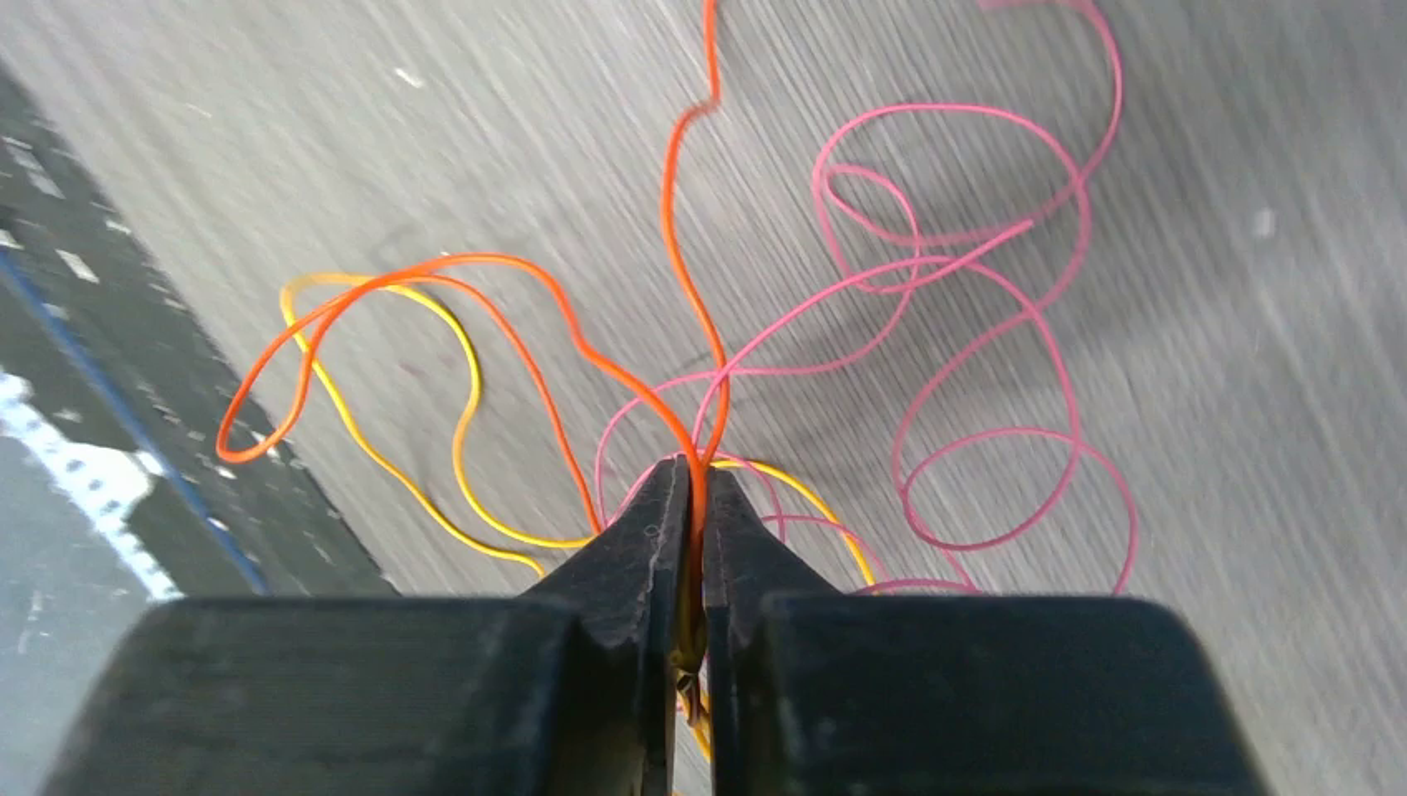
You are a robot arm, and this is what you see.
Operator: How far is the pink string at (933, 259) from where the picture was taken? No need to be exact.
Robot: Roughly 0.17m
